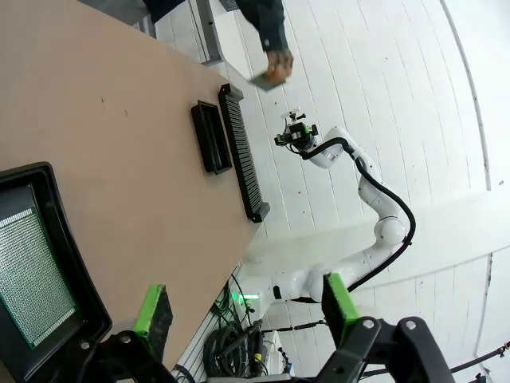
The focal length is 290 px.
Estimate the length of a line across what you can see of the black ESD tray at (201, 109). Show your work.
Actual size ≈ 19.1 cm
Edges: (202, 101), (219, 172)
Size in the image = sqrt((219 - 202)^2 + (172 - 101)^2) = 73 px
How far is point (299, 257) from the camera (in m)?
2.125
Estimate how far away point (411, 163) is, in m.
1.947
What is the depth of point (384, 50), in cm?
182.8
